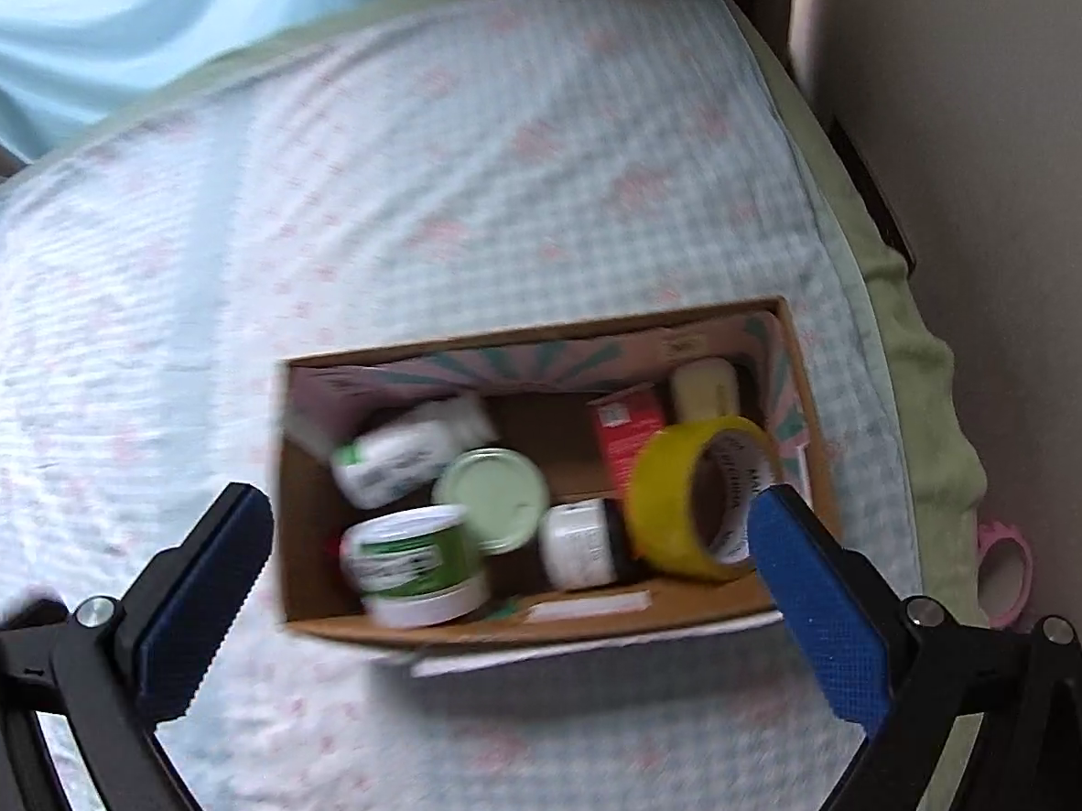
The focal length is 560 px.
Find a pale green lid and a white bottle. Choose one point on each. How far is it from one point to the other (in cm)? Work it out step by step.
Pale green lid: at (493, 497), depth ≈ 34.2 cm
White bottle: at (406, 448), depth ≈ 35.6 cm
Offset across the image ≈ 6.3 cm
Depth offset = 35.6 - 34.2 = 1.4 cm
Total distance = sqrt(offset across the image^2 + depth offset^2) = sqrt(6.3^2 + 1.4^2) = 6.5 cm
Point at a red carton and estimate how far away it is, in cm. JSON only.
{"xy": [624, 425], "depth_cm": 34.0}
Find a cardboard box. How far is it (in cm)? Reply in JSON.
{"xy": [322, 492], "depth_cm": 35.3}
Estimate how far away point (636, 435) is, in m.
0.336
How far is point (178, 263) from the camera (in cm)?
53.9
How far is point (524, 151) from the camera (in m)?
0.492
